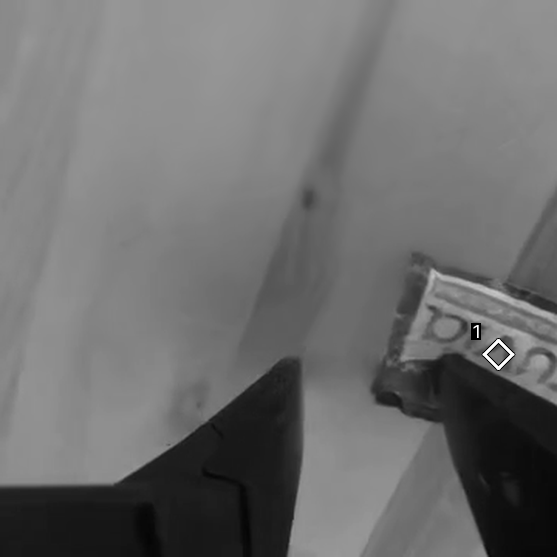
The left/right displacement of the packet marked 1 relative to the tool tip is 2.6 centimetres right.
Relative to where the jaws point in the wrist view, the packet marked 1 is 0.7 centimetres up.
